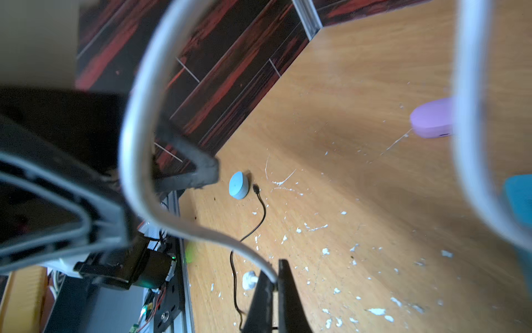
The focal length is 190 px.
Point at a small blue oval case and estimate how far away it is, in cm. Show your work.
Pixel: (239, 183)
Opposite edges: (238, 171), (238, 199)
Apparent size = 199 − 171 = 28 px
Actual size ≈ 5.8 cm
Depth = focal length × actual size / apparent size = 190 × 5.8 / 28 = 39.4 cm
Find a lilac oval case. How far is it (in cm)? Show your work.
Pixel: (431, 117)
Opposite edges: (429, 102), (434, 137)
Apparent size = √((434 − 429)² + (137 − 102)²) = 35 px
Actual size ≈ 4.3 cm
Depth = focal length × actual size / apparent size = 190 × 4.3 / 35 = 23.3 cm
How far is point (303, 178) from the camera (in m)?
0.33
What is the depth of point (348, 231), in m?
0.23
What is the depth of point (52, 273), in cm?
58.8
